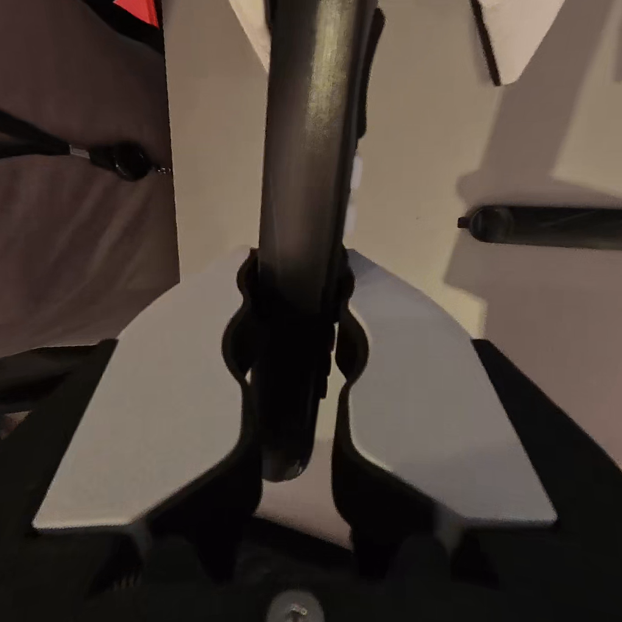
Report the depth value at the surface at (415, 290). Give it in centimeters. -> 11.0
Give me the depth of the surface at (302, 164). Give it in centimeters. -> 9.2
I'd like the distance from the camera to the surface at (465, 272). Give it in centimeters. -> 27.4
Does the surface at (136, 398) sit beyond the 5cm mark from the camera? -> Yes.
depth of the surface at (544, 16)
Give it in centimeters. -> 9.3
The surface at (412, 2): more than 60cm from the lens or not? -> No.
